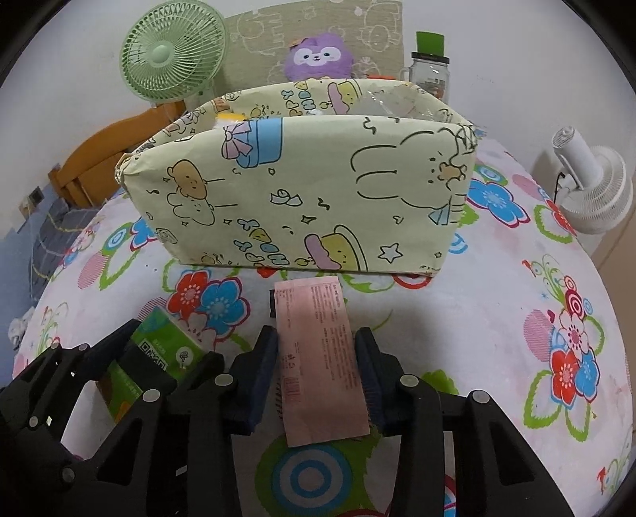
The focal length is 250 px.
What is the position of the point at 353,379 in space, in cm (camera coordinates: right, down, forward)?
(1.8, 5.1, 10.8)

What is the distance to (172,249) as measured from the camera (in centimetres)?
15.8

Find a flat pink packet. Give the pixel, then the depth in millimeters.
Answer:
(322,358), 115 millimeters

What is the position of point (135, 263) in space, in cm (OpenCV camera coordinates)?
(-17.5, -0.8, 19.0)

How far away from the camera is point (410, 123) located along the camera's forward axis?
0.246ft

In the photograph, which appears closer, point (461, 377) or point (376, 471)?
point (376, 471)

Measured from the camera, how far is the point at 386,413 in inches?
2.57

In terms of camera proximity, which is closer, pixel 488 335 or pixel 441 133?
pixel 441 133

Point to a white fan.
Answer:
(592, 183)

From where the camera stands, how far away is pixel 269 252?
0.14m

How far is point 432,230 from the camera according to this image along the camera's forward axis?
0.11 m

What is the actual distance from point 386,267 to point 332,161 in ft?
0.24

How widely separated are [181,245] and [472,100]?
66.1 centimetres

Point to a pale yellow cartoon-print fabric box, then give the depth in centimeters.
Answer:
(302,191), 10.6 centimeters

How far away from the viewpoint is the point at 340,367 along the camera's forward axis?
112 mm

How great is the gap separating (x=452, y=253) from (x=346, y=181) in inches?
4.20

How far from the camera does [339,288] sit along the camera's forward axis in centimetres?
14.0

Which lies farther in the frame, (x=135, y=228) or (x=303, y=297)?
(x=135, y=228)

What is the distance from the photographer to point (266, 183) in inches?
4.10

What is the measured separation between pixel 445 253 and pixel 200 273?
6.58 inches
